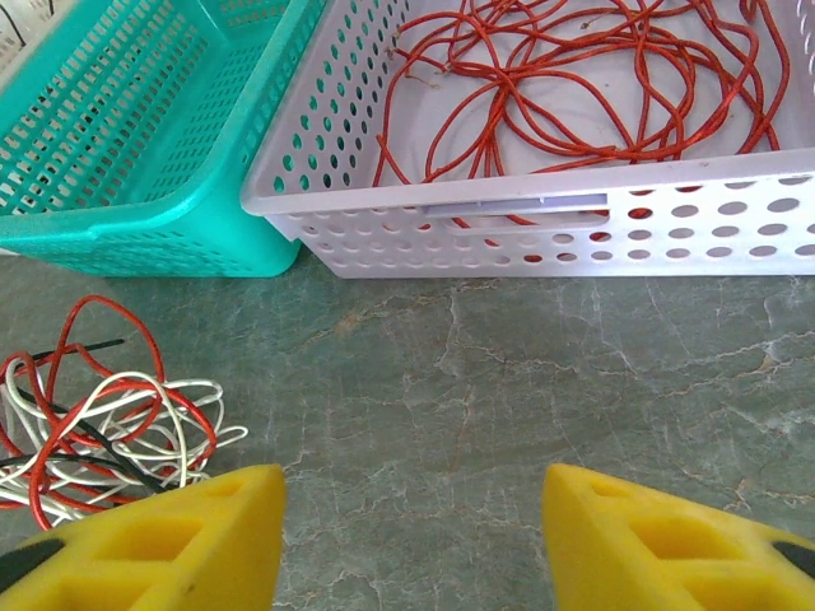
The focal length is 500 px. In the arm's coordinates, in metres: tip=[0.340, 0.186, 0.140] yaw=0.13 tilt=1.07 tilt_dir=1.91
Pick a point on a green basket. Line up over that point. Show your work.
Green basket: pixel (127, 127)
Spot straight below the gripper: (531, 555)
Gap right in the picture ~ -0.287 m
Gap up in the picture ~ 0.330 m
Picture right, in the arm's axes = (cos(yaw), sin(yaw)) = (cos(0.13), sin(0.13)) = (0.992, 0.130)
Picture up, in the arm's axes = (-sin(yaw), cos(yaw)) = (-0.130, 0.992)
Move = gap right * picture right + gap up * picture up = -0.287 * (0.992, 0.130) + 0.330 * (-0.130, 0.992) = (-0.328, 0.290) m
Goal = tip + move = (0.340, 0.186) + (-0.328, 0.290) = (0.012, 0.476) m
Distance to move = sqrt((-0.328)**2 + 0.290**2) = 0.438 m
Lined up before moving (within 0.02 m)? 0.438 >= 0.02, so no
